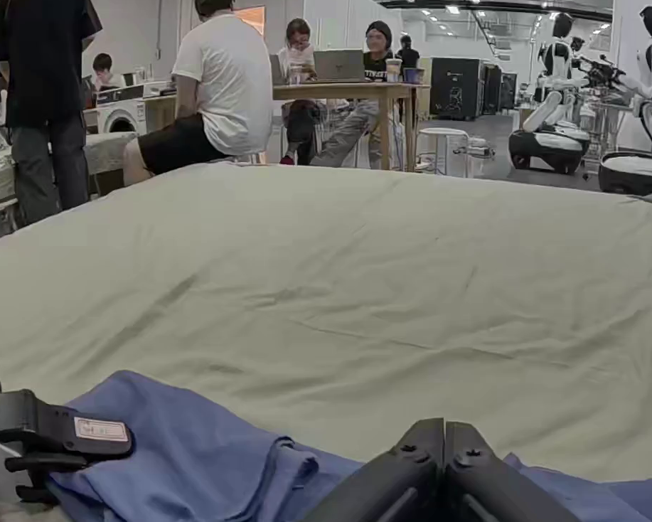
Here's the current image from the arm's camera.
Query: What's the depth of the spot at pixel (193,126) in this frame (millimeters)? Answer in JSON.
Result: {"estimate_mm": 1722}
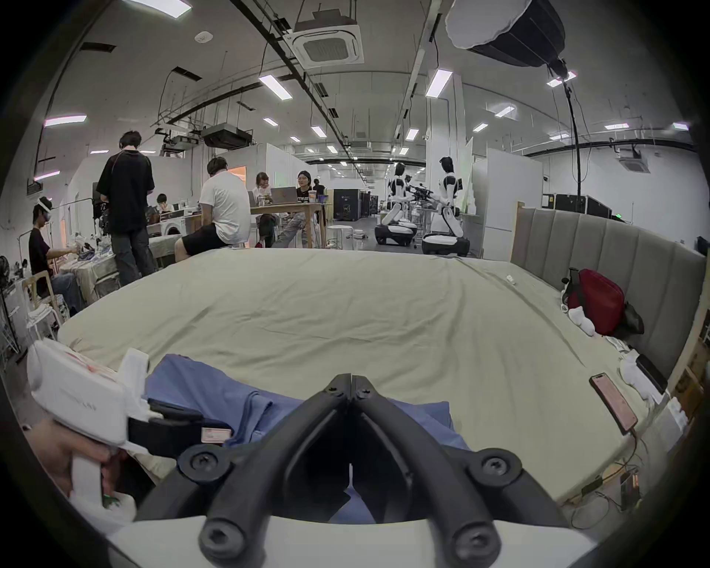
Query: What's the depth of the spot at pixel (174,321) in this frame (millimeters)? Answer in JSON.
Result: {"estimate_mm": 405}
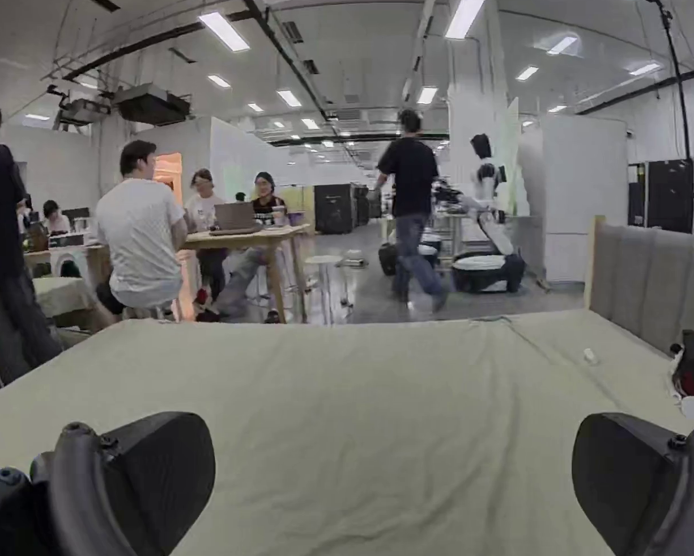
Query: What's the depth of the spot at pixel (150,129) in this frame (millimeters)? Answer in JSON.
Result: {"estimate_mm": 6492}
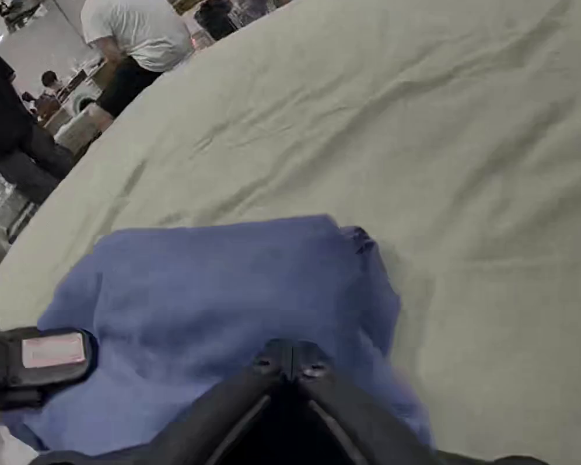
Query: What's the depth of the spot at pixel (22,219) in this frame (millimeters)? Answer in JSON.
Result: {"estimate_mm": 1395}
